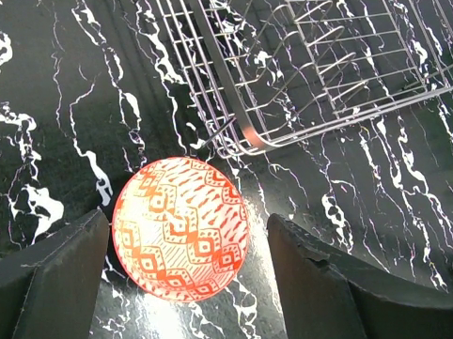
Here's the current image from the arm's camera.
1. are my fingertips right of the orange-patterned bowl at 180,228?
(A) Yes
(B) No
A
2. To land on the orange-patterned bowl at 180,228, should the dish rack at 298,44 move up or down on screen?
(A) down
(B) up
A
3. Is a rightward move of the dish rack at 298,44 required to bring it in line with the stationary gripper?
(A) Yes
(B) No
B
